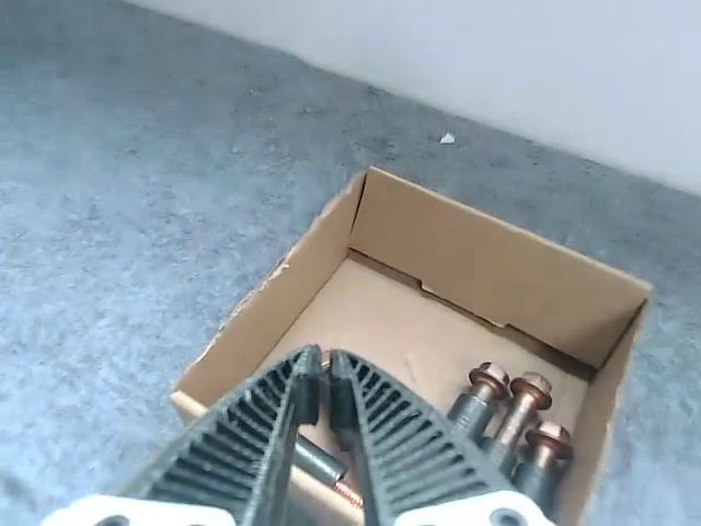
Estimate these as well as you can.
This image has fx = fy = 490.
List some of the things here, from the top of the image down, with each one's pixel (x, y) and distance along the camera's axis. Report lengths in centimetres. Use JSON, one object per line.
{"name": "cardboard box", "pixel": [418, 283], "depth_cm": 28.2}
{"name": "copper bolt", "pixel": [490, 381], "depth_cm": 23.2}
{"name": "copper bolt", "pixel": [531, 391], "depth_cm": 23.0}
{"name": "dark metal sleeve", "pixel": [470, 413], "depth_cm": 22.2}
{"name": "copper bolt", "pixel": [550, 442], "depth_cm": 21.6}
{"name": "dark metal sleeve", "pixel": [503, 456], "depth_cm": 21.1}
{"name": "dark metal sleeve", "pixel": [321, 465], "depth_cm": 21.2}
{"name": "dark metal sleeve", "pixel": [540, 486], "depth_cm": 20.5}

